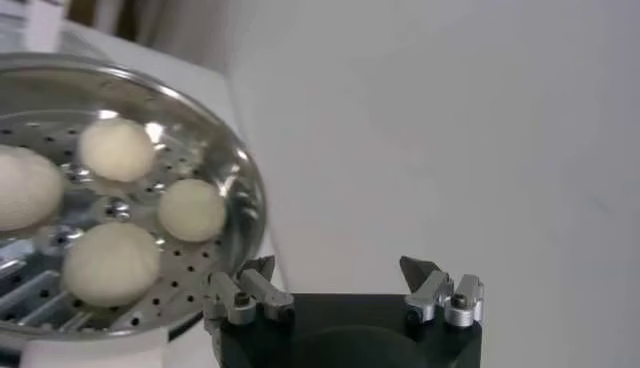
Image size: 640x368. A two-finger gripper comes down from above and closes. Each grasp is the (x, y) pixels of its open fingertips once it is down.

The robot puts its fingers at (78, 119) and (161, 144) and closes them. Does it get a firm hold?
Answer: No

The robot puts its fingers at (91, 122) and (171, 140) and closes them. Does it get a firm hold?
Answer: No

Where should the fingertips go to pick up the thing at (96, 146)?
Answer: [[75, 133], [159, 165]]

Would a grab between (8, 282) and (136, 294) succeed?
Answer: No

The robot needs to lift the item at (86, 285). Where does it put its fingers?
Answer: [[56, 250], [161, 281]]

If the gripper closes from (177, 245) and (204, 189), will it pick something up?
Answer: Yes

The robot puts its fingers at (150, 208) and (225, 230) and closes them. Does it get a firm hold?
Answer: Yes

